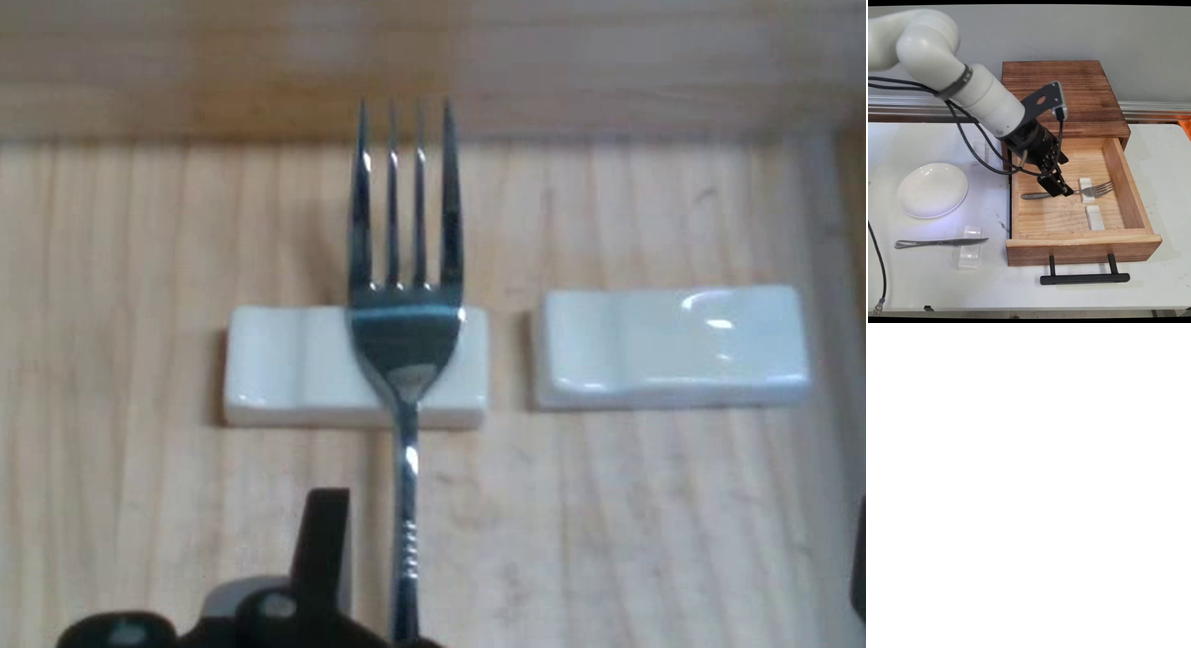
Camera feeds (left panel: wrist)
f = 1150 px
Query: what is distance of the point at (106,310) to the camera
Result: 33.6 centimetres
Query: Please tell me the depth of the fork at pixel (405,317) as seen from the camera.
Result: 31.5 centimetres
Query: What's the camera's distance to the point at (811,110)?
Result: 35.5 centimetres
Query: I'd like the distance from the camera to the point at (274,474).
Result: 32.1 centimetres
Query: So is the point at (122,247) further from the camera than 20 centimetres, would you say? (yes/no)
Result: yes
